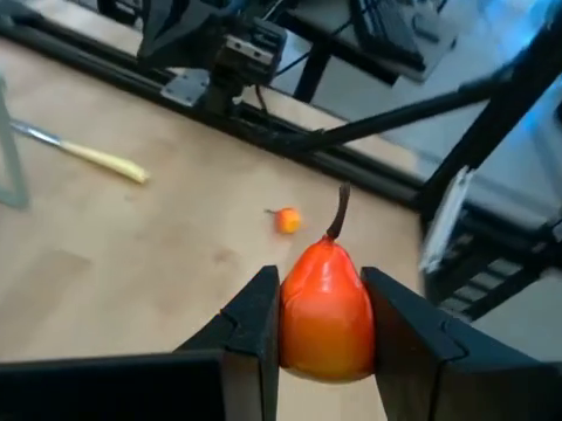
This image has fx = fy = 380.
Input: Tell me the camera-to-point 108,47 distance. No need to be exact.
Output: approx. 62 centimeters
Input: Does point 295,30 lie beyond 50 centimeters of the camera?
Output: yes
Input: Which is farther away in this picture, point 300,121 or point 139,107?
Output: point 300,121
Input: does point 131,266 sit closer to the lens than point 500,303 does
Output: yes
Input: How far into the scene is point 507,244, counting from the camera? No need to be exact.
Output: approx. 61 centimeters
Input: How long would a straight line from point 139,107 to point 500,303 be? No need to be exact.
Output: approx. 70 centimeters
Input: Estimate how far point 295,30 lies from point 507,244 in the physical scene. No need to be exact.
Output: approx. 63 centimeters
